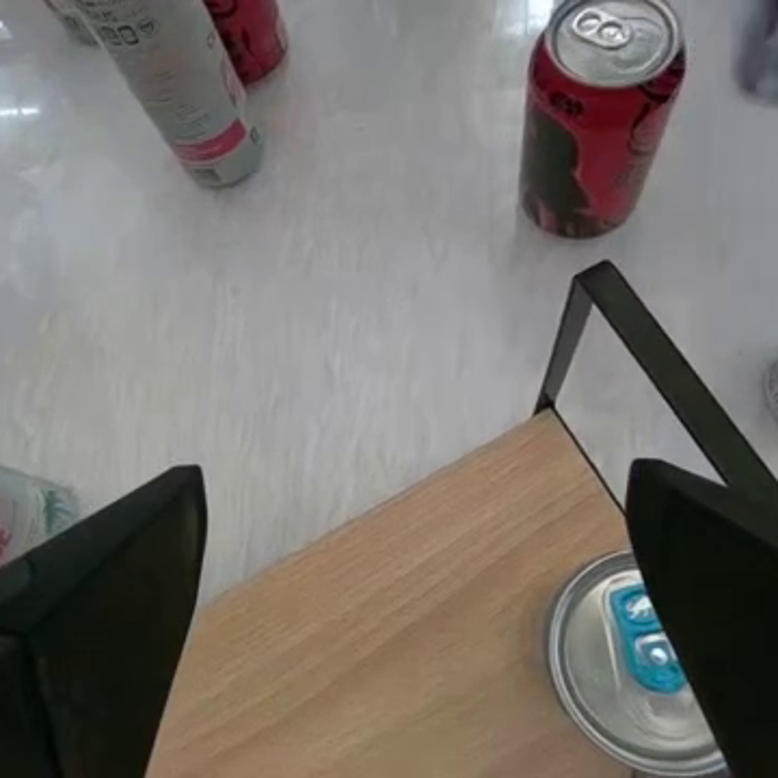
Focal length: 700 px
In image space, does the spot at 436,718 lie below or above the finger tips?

below

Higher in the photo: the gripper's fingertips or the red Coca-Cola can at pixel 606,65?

the red Coca-Cola can at pixel 606,65

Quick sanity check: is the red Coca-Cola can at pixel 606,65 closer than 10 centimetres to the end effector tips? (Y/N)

N

